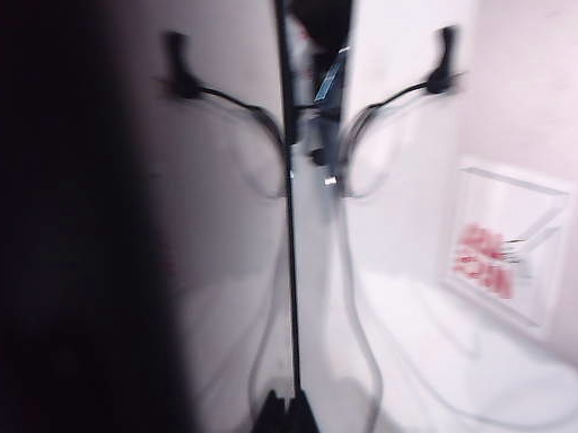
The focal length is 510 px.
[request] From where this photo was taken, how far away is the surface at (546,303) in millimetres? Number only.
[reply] 272
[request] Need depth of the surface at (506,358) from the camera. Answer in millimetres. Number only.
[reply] 317
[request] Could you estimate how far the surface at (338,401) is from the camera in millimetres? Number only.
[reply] 561
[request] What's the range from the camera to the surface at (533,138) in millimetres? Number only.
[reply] 277
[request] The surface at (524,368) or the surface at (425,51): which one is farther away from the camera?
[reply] surface at (425,51)
